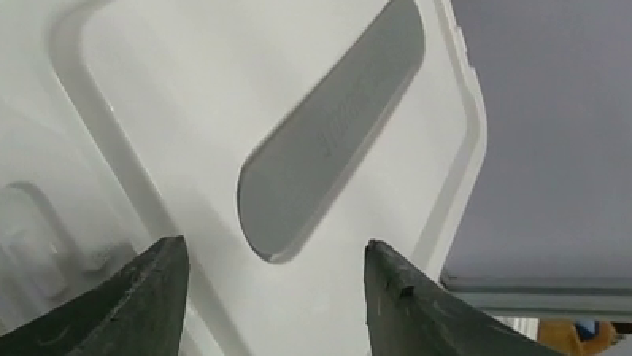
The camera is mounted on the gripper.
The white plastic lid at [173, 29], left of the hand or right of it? I'd say left.
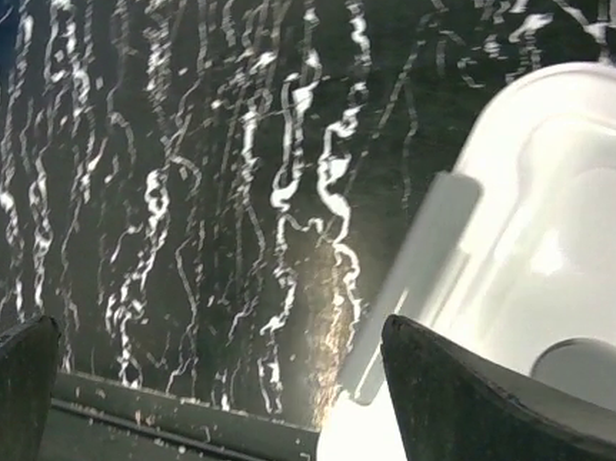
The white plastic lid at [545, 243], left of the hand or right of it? I'd say right.
